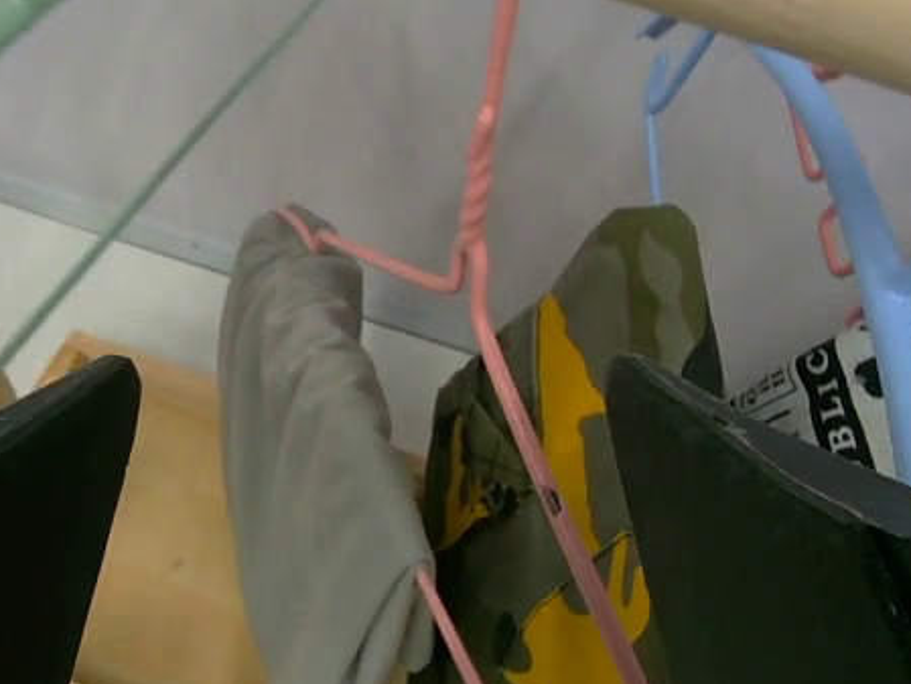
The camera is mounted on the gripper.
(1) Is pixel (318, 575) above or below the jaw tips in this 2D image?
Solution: Below.
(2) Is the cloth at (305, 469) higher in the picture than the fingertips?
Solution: No.
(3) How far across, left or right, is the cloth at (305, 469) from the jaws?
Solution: Left: 1.2 inches.
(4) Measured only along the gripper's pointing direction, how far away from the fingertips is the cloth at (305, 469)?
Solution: 2.4 inches.
